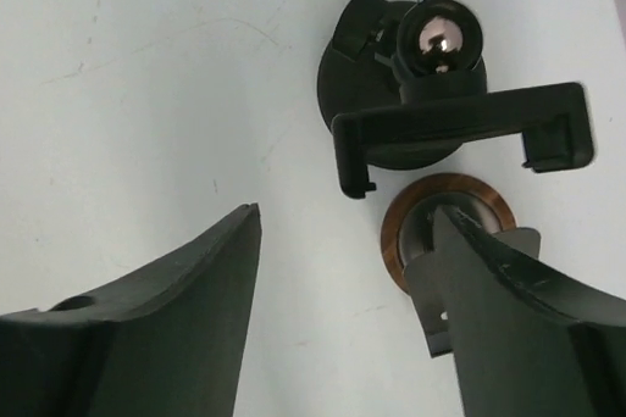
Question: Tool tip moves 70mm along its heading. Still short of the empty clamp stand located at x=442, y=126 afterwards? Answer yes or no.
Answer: no

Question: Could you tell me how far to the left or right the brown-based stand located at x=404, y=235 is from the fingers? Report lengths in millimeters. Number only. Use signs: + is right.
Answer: 37

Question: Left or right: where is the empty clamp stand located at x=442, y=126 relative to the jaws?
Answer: right

